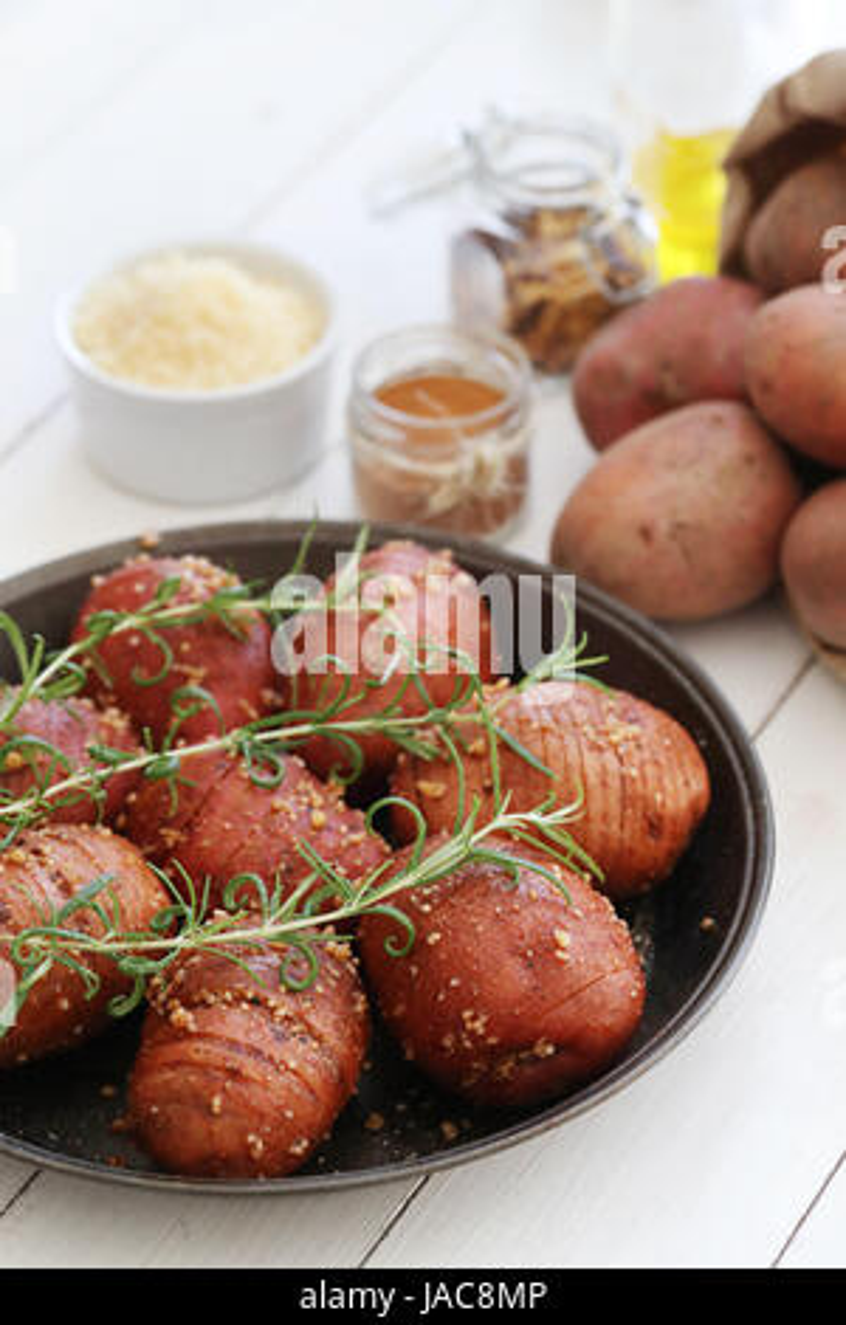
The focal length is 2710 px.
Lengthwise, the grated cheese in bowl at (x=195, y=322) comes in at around 8.3 centimetres.
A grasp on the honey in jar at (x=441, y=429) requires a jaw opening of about 5.8 centimetres.
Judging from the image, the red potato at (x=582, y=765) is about 8.5 centimetres long.
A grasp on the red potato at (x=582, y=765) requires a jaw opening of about 5.5 centimetres.
